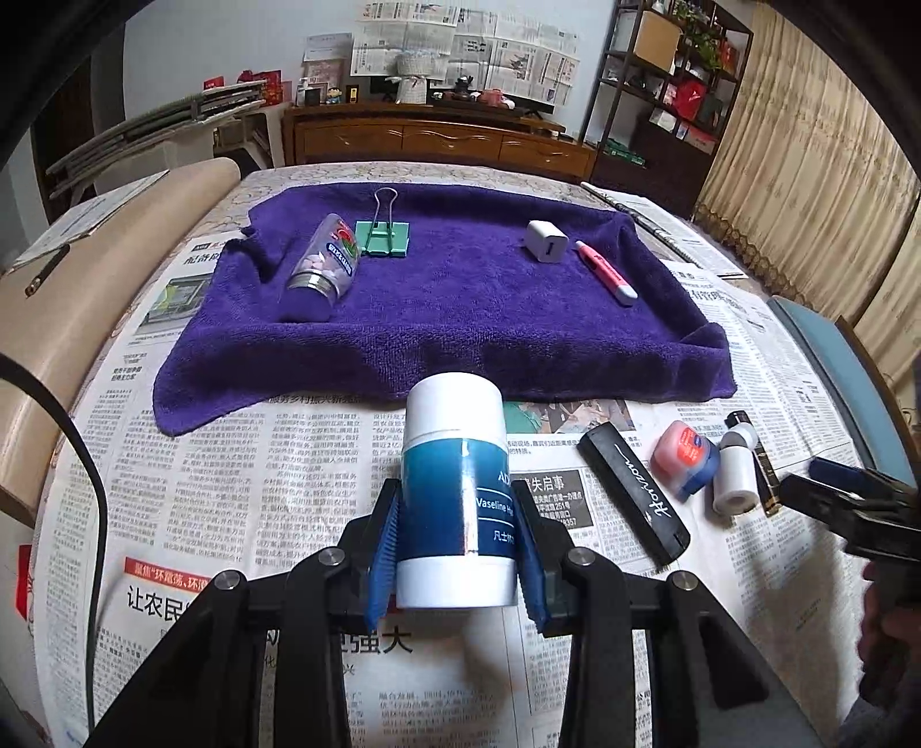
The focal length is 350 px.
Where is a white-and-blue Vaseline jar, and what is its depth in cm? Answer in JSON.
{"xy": [455, 541], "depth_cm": 8.6}
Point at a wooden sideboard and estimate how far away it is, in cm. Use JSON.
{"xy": [321, 133], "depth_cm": 141.8}
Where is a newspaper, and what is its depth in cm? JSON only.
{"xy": [695, 248], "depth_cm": 42.0}
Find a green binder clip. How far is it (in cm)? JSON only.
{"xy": [388, 240], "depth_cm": 24.2}
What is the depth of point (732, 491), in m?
0.140
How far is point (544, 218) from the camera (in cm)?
30.3
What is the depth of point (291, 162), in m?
1.513
